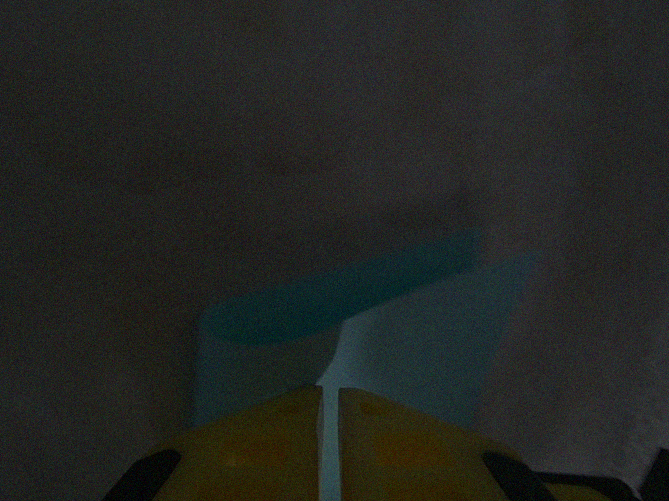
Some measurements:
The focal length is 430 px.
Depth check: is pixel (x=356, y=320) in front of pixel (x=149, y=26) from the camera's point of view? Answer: No.
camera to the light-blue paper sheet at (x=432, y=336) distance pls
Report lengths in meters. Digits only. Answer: 0.130
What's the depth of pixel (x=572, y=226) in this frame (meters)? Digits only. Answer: 0.178
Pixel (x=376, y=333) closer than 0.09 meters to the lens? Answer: No.
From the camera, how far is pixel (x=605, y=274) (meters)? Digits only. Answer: 0.217
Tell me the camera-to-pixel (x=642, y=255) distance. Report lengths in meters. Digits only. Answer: 0.250
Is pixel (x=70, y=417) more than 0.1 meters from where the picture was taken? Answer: No.
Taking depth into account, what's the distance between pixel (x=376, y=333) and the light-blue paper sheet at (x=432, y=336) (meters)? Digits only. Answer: 0.026
